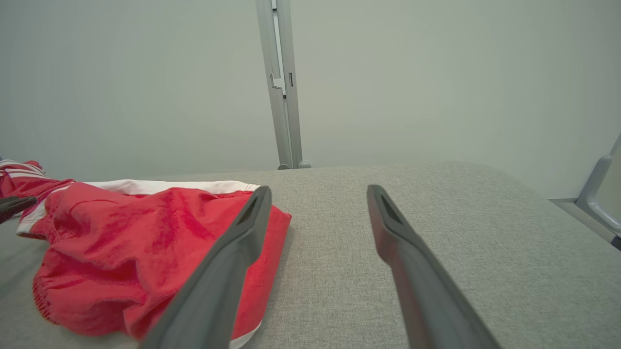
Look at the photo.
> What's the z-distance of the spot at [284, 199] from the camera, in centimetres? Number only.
34.3
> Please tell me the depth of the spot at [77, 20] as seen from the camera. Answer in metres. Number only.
0.562
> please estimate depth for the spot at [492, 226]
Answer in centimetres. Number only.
28.0
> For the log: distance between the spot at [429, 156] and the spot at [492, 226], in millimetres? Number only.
483
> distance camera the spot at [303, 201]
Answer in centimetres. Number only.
33.9
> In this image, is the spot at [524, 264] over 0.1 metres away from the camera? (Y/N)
Y
